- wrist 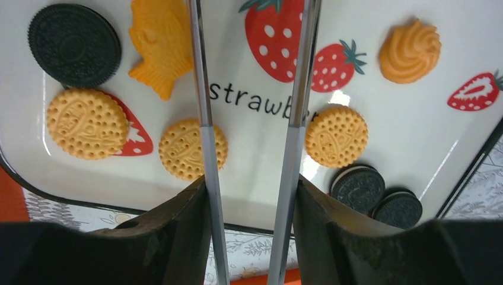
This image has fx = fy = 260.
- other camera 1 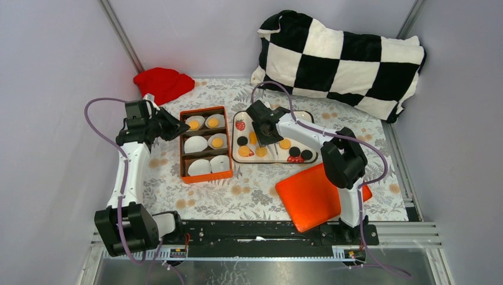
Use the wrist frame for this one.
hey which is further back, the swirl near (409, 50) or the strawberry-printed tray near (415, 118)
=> the strawberry-printed tray
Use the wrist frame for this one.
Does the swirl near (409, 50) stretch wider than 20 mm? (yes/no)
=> yes
